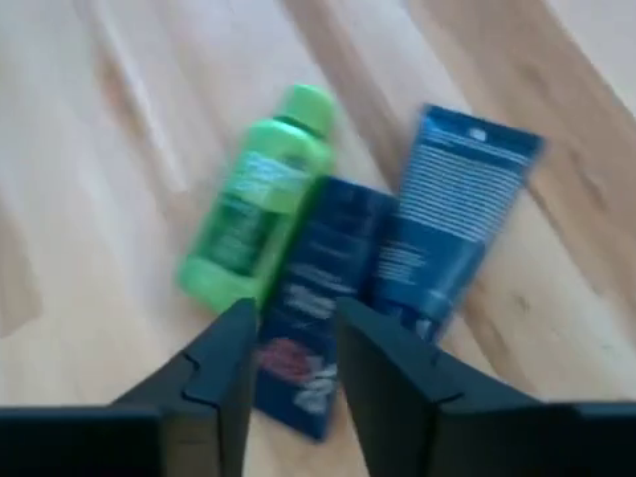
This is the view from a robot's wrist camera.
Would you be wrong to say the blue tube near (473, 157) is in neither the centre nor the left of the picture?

no

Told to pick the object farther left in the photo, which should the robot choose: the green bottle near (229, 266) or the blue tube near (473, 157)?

the green bottle

